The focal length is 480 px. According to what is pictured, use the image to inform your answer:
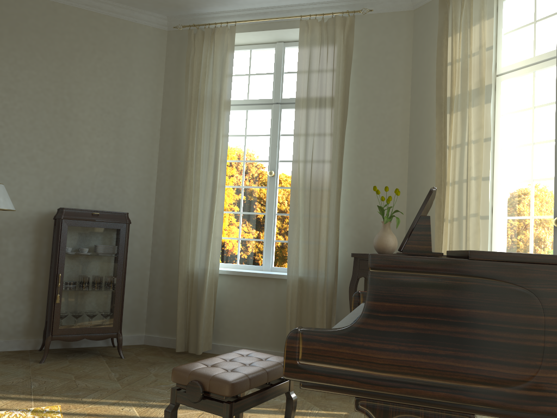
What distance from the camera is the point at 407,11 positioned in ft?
15.4

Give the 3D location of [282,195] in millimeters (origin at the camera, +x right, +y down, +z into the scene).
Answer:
(38, -151, 5240)

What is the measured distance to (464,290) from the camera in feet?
4.47

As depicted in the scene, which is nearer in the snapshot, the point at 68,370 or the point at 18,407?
the point at 18,407

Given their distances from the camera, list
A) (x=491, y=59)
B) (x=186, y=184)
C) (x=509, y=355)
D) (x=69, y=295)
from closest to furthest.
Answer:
(x=509, y=355), (x=491, y=59), (x=69, y=295), (x=186, y=184)

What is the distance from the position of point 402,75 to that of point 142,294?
3512 millimetres

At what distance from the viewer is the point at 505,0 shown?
412 cm

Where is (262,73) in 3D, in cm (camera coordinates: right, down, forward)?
(-18, -152, 542)

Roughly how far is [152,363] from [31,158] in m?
2.33

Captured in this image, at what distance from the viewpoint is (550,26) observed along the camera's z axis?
375cm

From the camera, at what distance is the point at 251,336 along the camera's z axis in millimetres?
4876

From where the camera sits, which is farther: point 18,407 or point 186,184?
point 186,184

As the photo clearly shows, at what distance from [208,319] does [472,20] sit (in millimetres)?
3557

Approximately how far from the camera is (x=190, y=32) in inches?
203

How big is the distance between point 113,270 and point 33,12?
271 cm

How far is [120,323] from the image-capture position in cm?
459

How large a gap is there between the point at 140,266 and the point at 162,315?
58 centimetres

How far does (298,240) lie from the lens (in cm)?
467

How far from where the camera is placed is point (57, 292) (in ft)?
14.2

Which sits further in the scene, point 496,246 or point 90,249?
point 90,249

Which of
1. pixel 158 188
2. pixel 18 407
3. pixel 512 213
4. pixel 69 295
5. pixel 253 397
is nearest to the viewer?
pixel 253 397

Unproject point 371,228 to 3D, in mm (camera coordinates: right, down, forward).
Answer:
(888, 185, 4619)

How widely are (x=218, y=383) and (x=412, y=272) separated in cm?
114
